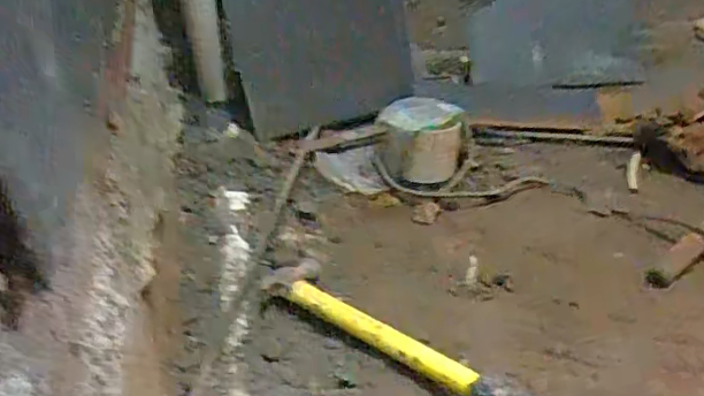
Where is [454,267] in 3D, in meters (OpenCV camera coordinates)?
(0.127, 0.086, 0.801)

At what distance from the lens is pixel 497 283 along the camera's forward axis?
77.2 centimetres

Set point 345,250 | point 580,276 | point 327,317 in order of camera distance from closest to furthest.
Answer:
point 327,317, point 580,276, point 345,250

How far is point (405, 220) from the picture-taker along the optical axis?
88.2 cm

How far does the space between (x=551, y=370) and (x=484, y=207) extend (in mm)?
276

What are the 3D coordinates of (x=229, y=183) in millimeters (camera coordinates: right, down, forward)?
(-174, -20, 934)

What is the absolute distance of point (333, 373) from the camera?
663 mm

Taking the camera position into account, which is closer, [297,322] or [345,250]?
[297,322]

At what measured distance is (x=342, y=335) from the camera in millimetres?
696

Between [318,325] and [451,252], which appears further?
[451,252]

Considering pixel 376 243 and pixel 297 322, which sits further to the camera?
pixel 376 243

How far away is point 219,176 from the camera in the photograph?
3.095 feet

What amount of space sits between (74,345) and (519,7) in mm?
707

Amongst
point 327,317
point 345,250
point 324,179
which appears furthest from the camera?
point 324,179

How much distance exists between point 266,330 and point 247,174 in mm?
311

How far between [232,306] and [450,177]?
0.345 meters

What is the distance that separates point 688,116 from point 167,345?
760 mm

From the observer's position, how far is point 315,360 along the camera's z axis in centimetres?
67.8

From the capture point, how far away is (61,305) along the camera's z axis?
40.9 centimetres

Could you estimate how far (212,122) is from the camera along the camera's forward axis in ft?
3.480

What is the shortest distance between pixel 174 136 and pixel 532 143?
54.2 centimetres

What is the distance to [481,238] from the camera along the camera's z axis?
834 millimetres

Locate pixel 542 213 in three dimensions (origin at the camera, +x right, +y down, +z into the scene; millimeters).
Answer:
(251, 21, 859)
